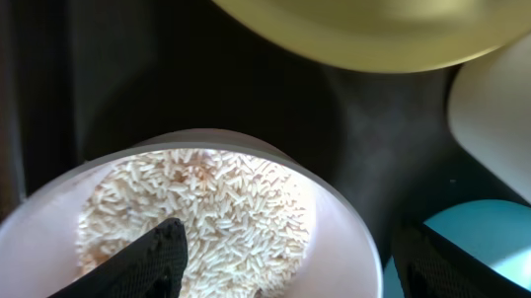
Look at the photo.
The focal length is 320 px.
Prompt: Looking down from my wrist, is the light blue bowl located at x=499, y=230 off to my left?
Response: No.

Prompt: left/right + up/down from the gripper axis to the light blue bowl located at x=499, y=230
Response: Right by 84mm / down by 21mm.

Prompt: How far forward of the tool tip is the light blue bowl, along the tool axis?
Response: 22mm.

